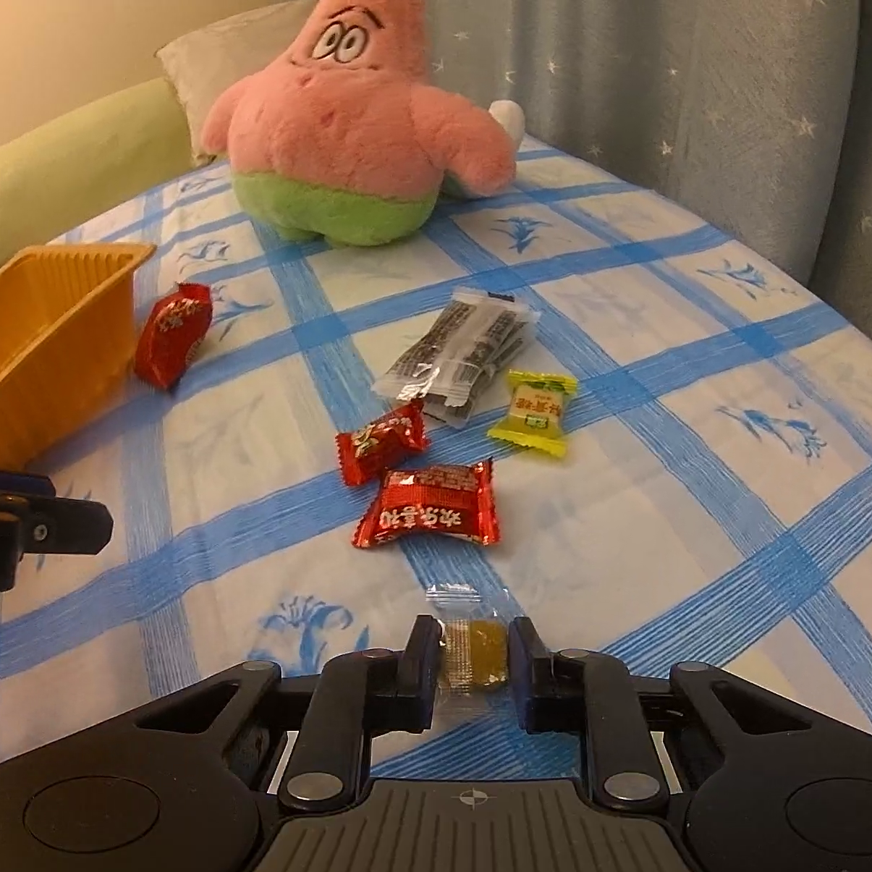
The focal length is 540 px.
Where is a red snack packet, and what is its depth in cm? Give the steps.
Location: (443, 498)
Edge pixels: (365, 515), (493, 501)
Apparent size = √((493 − 365)² + (515 − 501)²) = 129 px
Physical size ≈ 4.8 cm
Depth = focal length × physical size / apparent size = 540 × 4.8 / 129 = 20.1 cm
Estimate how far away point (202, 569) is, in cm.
19.3
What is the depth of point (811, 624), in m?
0.169
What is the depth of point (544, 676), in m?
0.098
